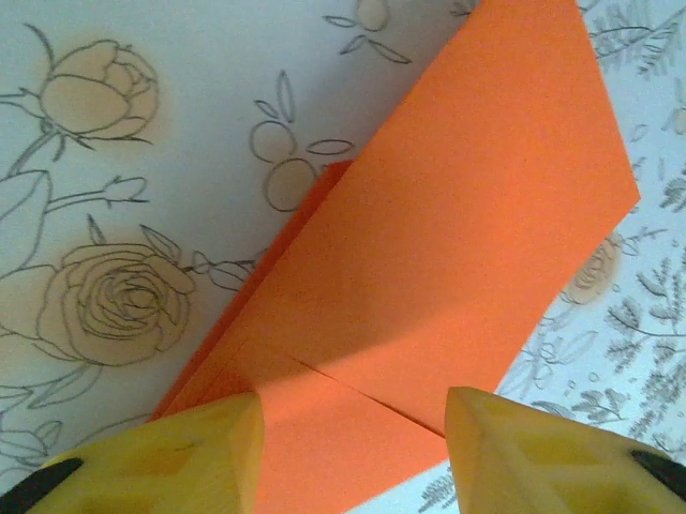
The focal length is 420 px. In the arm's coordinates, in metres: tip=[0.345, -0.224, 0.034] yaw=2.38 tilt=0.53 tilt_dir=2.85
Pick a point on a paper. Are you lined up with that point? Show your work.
Paper: pixel (477, 197)
Spot straight below the gripper: (328, 383)
Offset right in the image ≈ 0.044 m
Offset up in the image ≈ 0.046 m
Image right, in the arm's axes = (cos(yaw), sin(yaw)) = (cos(2.38), sin(2.38)) = (-0.724, 0.690)
Image up, in the arm's axes = (-sin(yaw), cos(yaw)) = (-0.690, -0.724)
Move = offset right × image right + offset up × image up = 0.044 × (-0.724, 0.690) + 0.046 × (-0.690, -0.724) = (-0.064, -0.003) m
New position = tip + move = (0.345, -0.224) + (-0.064, -0.003) = (0.281, -0.227) m
Length of the move = √((-0.064)² + (-0.003)²) = 0.064 m
Lined up (within 0.02 m)? 0.064 ≥ 0.02, so no
